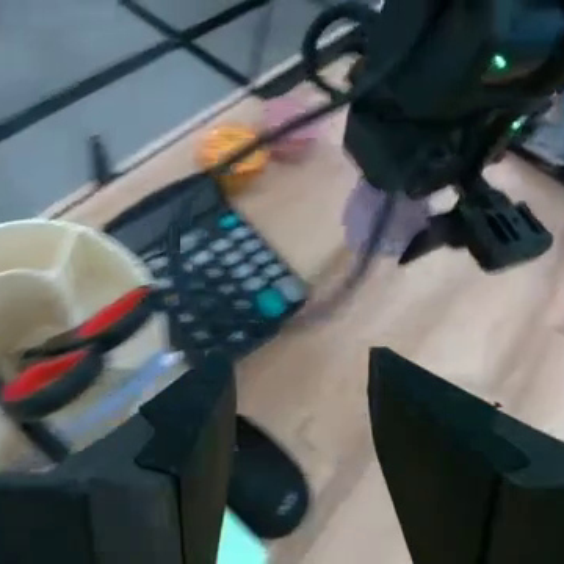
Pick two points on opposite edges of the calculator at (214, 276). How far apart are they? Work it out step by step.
Real size ≈ 15.1 cm
Endpoints: (160, 192), (259, 345)
Size in the image = √((259 - 160)² + (345 - 192)²) = 182 px
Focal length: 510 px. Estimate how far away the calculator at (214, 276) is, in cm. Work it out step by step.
Distance = focal length · real size / size in the image = 510 · 15.1 / 182 = 42.3 cm
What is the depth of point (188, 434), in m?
0.067
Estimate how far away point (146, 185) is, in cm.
50.3
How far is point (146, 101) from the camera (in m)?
1.910
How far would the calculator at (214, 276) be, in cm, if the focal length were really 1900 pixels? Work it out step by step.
Distance = focal length · real size / size in the image = 1900 · 15.1 / 182 = 157.6 cm
